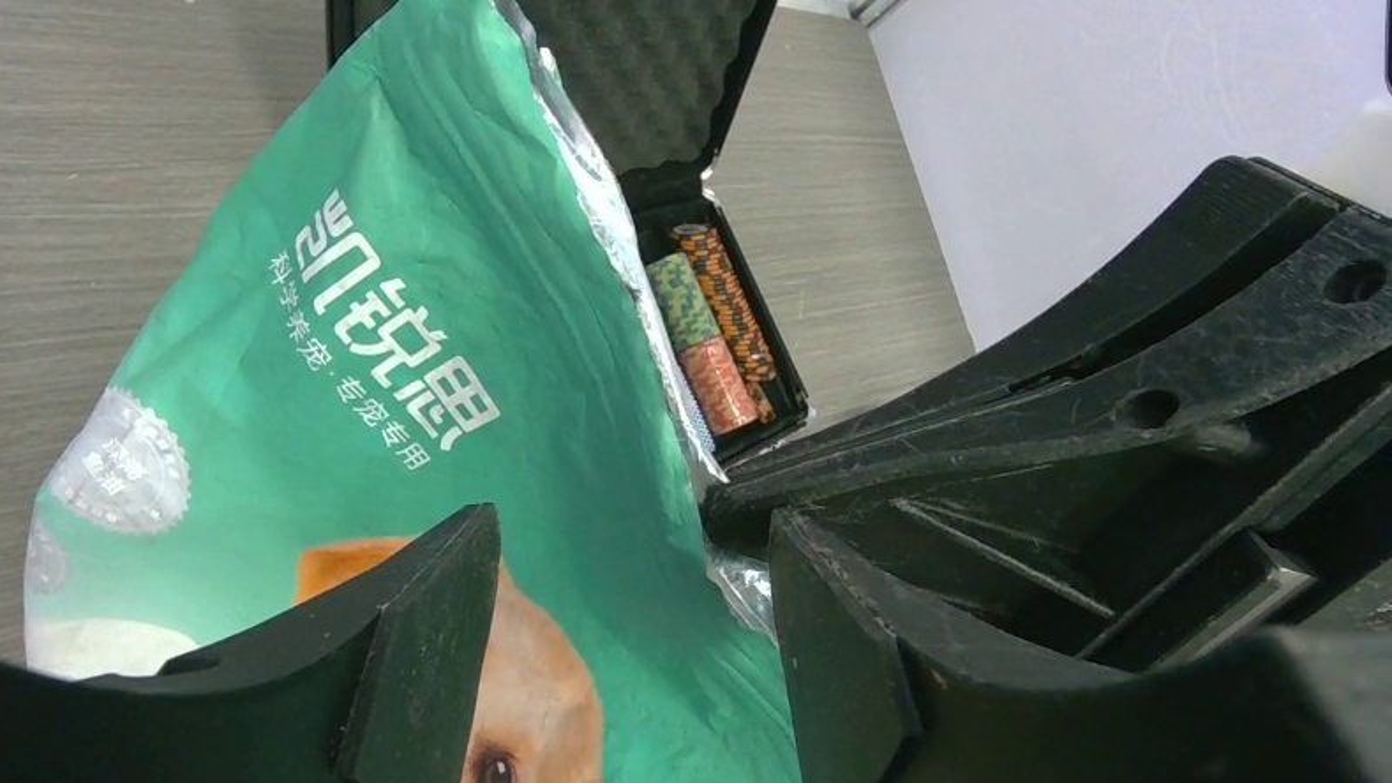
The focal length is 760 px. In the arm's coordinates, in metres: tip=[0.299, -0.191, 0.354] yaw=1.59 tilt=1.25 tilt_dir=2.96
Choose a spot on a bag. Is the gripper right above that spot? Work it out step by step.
Bag: pixel (392, 369)
Spot straight below the gripper: (608, 525)
Gap right in the picture: about -0.040 m
Gap up in the picture: about 0.035 m
Picture right, in the arm's axes = (cos(yaw), sin(yaw)) = (cos(1.59), sin(1.59)) = (-0.019, 1.000)
Picture up, in the arm's axes = (-sin(yaw), cos(yaw)) = (-1.000, -0.019)
Move = gap right * picture right + gap up * picture up = -0.040 * (-0.019, 1.000) + 0.035 * (-1.000, -0.019) = (-0.034, -0.041) m
Target = tip + move = (0.299, -0.191) + (-0.034, -0.041) = (0.265, -0.232) m
Distance to move = sqrt((-0.034)^2 + (-0.041)^2) = 0.053 m
Lined up (within 0.02 m)? 0.053 >= 0.02, so no
